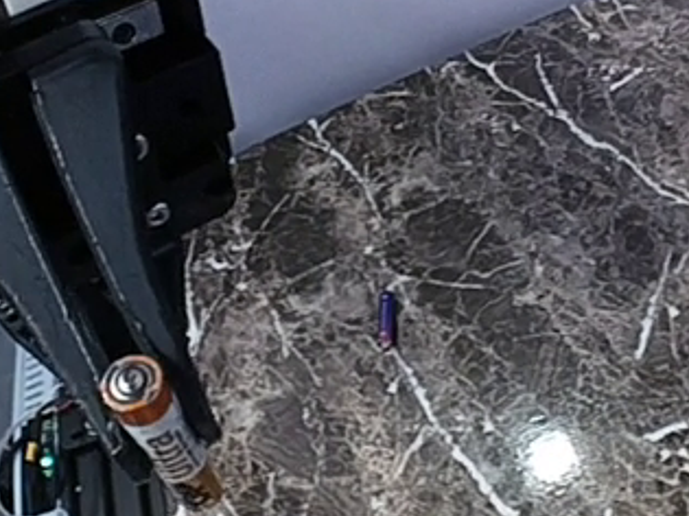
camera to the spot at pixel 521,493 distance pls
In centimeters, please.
The depth is 41.3cm.
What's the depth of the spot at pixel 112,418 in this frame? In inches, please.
I'd say 4.7in.
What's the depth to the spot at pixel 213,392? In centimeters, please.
Somewhere near 53.4cm.
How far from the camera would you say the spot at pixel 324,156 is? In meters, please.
It's roughly 0.660m from the lens.
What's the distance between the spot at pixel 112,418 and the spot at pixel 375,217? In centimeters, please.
They're about 48.0cm apart.
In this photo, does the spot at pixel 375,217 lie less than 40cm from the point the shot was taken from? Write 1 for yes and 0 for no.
0
